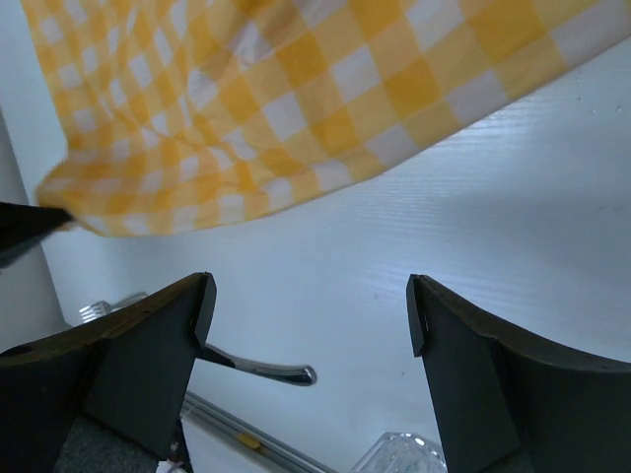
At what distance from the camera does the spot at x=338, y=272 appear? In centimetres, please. 29.3 cm
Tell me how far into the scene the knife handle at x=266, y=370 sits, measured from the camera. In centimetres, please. 38.6 cm
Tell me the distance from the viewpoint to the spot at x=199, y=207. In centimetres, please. 34.6 cm
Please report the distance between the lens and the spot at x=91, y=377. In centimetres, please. 7.7 cm
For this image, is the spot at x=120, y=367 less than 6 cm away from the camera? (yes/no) No
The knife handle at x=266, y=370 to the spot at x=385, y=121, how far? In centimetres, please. 27.1 cm
